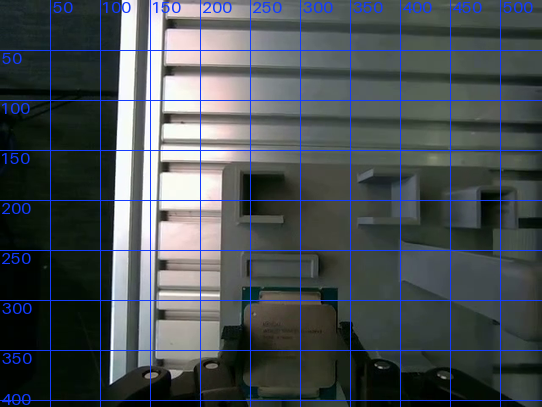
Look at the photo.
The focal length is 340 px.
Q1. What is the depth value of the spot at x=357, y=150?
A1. Close to 10.9 in.

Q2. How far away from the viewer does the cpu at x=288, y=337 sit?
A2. Close to 6.0 in.

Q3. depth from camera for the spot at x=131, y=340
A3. About 10.7 in from the camera.

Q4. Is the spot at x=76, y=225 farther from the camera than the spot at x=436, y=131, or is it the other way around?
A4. Farther: the spot at x=76, y=225

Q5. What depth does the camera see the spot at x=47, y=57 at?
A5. Estimated at 45.3 in.

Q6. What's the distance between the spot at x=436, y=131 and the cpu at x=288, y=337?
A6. About 8.6 in apart.

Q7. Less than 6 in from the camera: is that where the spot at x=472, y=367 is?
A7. no

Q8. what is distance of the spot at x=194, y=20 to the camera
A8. 11.0 in, roughly.

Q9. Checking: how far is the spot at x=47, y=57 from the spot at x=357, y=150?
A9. My estimate is 51.2 in.

